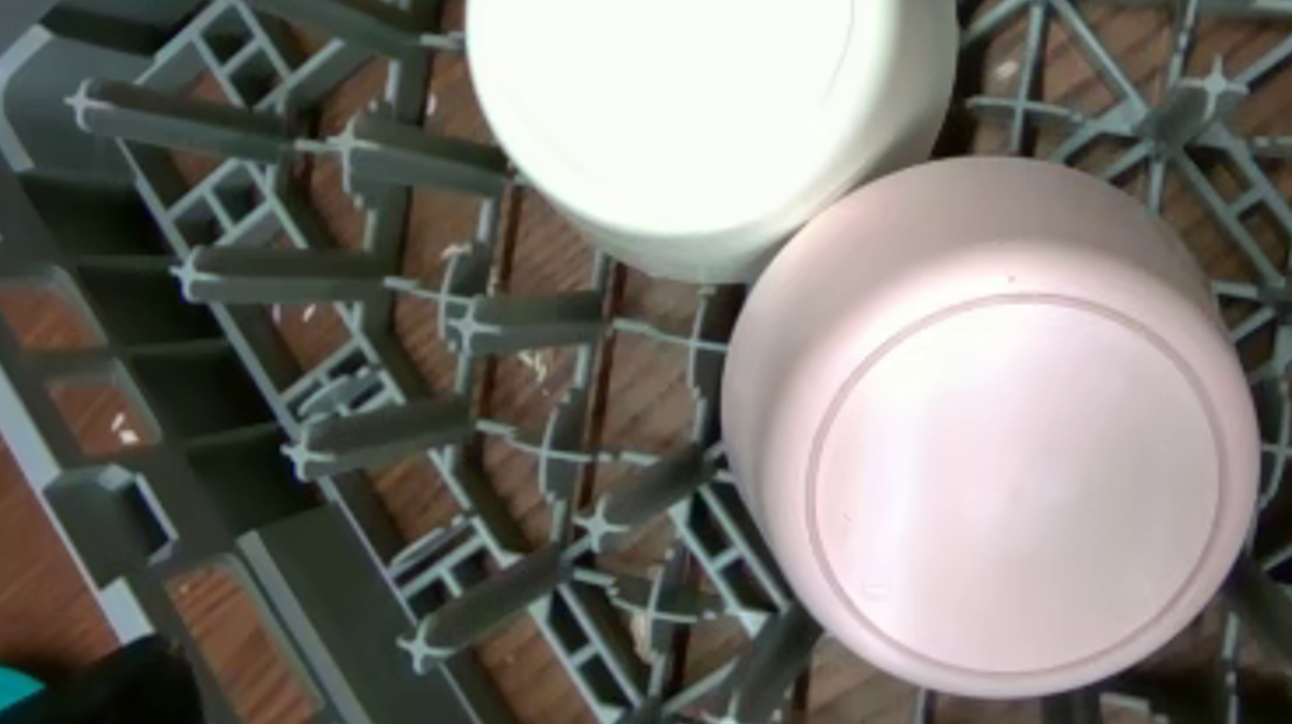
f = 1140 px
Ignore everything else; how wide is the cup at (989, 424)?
about 0.098 m
